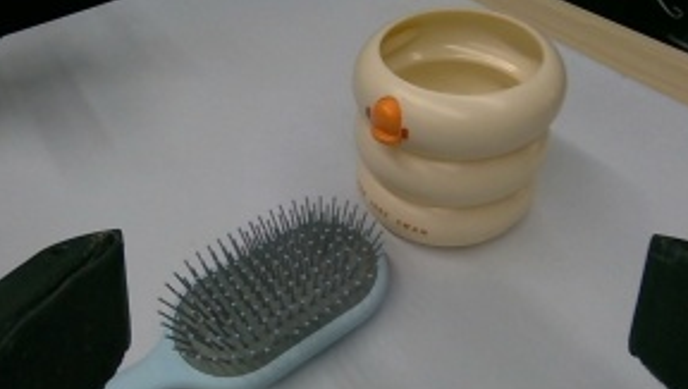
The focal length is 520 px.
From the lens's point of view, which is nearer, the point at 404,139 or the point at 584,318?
the point at 404,139

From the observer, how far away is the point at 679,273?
0.244 ft

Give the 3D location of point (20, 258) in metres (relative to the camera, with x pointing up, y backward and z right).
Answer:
(-0.039, -0.304, -0.195)

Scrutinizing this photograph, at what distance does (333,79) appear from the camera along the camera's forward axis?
0.41m

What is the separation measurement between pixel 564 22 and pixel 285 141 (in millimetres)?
301

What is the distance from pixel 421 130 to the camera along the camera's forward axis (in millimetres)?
232

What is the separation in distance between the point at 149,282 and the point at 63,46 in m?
0.30

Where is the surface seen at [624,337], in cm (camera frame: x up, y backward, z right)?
(-7.0, -25.4, 13.6)

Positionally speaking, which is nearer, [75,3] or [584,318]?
[584,318]

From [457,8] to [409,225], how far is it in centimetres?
11.8

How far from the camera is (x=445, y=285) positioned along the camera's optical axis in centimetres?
27.9

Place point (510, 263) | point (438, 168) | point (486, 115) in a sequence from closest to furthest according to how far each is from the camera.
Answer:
point (486, 115) → point (438, 168) → point (510, 263)

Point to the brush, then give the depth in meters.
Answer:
[261, 301], 0.247 meters

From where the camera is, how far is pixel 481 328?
0.26 meters

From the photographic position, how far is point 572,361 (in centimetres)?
24.7

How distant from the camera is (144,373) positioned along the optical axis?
24.6 cm

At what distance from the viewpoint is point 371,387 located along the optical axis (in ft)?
0.80

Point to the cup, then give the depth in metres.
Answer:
[459, 122], 0.228 metres

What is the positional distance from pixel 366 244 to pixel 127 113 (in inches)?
9.27
